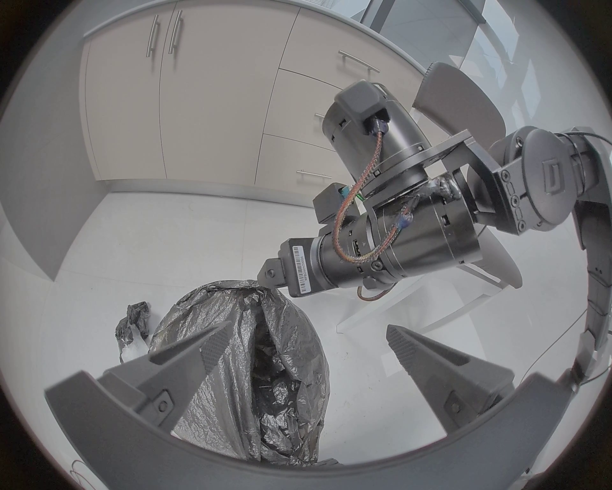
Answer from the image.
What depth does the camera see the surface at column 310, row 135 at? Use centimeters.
Estimated at 53.4 centimeters.

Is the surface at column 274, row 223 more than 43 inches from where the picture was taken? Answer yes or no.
No.

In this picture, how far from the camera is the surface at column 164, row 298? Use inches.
Estimated at 14.7 inches.

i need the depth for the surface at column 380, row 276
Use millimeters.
Somewhere near 122 millimeters.

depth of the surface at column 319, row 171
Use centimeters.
Depth: 65.7 centimeters.

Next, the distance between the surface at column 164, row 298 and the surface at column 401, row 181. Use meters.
~0.577 meters

